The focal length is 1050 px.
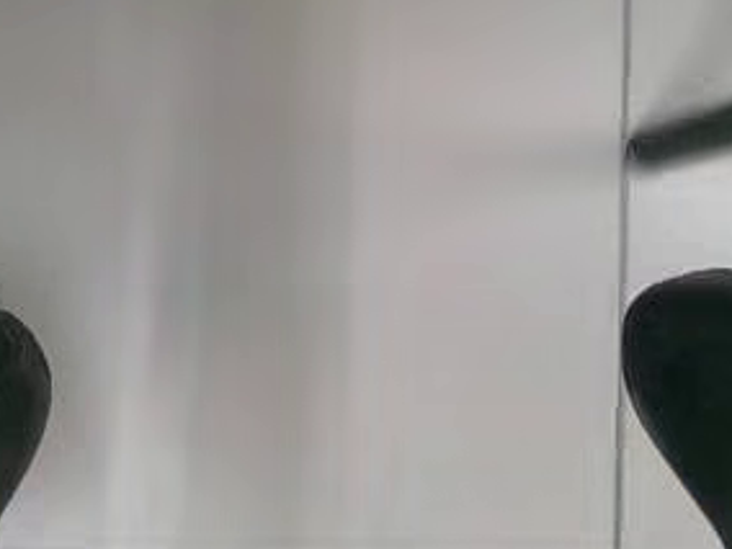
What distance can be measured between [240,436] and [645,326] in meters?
0.52

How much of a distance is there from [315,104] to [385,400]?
182 millimetres

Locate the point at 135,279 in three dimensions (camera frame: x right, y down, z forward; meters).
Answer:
(-0.133, 0.003, 0.589)

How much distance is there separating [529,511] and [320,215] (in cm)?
22.1

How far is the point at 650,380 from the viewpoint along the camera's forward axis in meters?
0.10

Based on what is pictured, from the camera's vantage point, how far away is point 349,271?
0.62 metres

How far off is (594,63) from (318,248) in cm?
21.4

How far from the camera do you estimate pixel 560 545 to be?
65.9cm

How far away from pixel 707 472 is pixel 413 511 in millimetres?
553

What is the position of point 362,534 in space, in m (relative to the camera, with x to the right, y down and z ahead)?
(-0.004, 0.153, 0.624)

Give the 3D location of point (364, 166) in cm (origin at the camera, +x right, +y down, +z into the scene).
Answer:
(-0.2, -6.6, 62.9)

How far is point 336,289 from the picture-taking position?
0.62 metres

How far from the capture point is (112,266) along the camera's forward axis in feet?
1.92

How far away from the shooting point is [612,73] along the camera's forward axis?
0.67 metres

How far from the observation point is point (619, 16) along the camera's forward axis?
679 millimetres

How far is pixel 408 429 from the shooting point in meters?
0.63

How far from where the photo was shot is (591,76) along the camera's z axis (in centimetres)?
66.8

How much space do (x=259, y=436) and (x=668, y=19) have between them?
372mm
